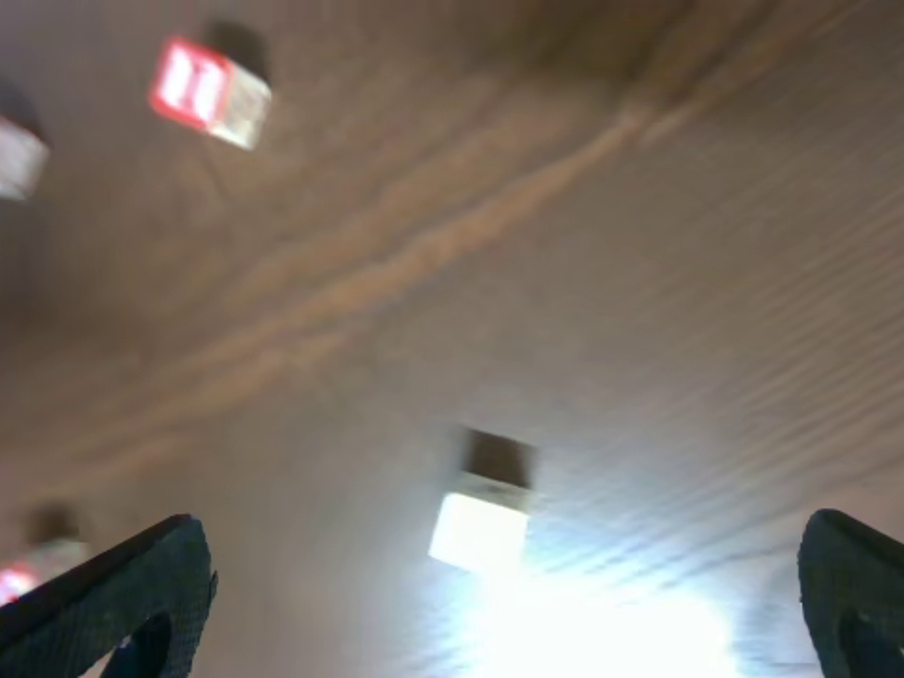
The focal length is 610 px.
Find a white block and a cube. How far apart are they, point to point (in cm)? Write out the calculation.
White block: pixel (477, 543), depth ≈ 24.4 cm
Cube: pixel (209, 95), depth ≈ 24.7 cm
Difference in the image plane ≈ 21.1 cm
Depth difference = 24.7 - 24.4 = 0.3 cm
Distance = sqrt(difference in the image plane^2 + depth difference^2) = sqrt(21.1^2 + 0.3^2) = 21.1 cm
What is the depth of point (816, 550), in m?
0.09
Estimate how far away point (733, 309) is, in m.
0.25
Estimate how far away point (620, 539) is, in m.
0.27
